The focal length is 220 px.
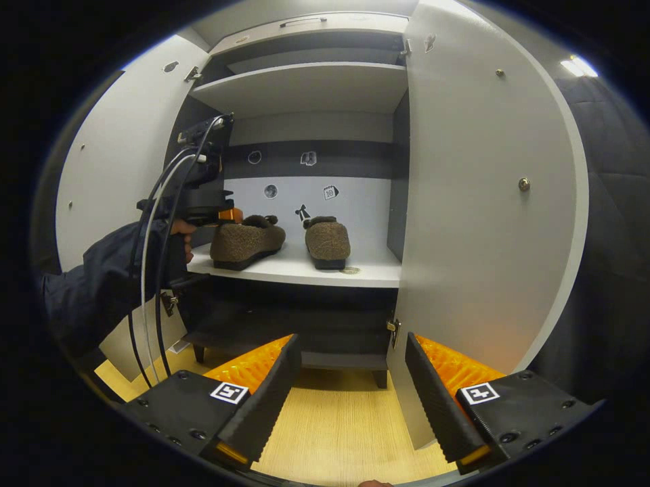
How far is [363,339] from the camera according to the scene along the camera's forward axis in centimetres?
41.0

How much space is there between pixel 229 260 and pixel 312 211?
312 mm

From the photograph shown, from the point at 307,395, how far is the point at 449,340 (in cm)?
37.7

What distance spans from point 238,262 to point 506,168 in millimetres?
373

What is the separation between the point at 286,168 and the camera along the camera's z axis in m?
0.575

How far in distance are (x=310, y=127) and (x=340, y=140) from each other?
103mm

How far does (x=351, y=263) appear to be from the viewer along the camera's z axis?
1.347 feet

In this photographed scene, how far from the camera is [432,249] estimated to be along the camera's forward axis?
8.06 inches

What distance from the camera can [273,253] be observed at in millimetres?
472

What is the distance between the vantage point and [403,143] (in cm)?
39.2

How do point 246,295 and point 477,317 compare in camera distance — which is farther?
point 246,295

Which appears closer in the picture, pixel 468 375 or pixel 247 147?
pixel 468 375

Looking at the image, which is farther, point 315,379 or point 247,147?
point 247,147

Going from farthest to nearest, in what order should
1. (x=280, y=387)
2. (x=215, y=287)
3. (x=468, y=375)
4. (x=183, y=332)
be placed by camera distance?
(x=215, y=287)
(x=183, y=332)
(x=280, y=387)
(x=468, y=375)

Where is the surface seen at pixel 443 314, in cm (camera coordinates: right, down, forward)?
(10.6, 7.4, 16.5)

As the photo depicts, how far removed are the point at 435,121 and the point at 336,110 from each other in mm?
439

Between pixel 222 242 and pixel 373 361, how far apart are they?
35.8cm

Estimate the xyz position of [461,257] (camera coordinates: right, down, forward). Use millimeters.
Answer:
(108, 12, 146)

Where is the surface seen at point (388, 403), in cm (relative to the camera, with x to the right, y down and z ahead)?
(11.8, 38.2, 31.9)

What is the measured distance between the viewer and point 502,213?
0.097 metres

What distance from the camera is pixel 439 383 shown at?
6.8 centimetres

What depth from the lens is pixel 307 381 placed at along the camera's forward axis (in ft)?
1.311

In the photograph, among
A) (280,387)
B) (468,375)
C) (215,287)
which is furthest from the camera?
(215,287)
